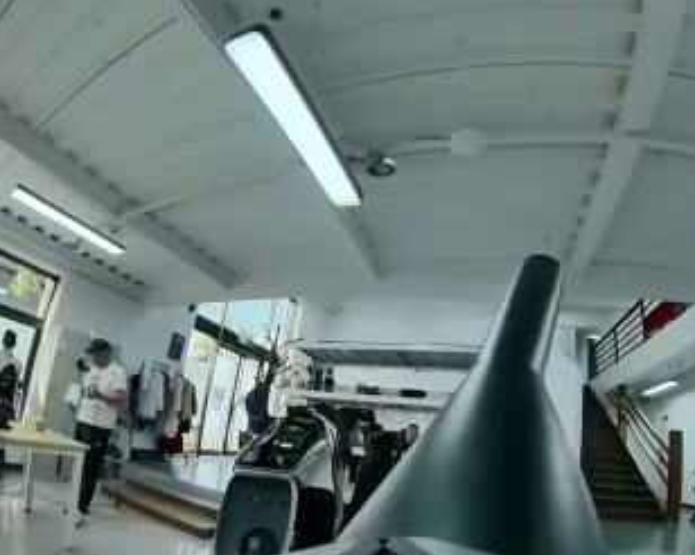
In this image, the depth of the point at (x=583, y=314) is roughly 5.0 metres.
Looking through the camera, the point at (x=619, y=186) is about 1.5 metres away.
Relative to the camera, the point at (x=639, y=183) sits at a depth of 1.7 metres.
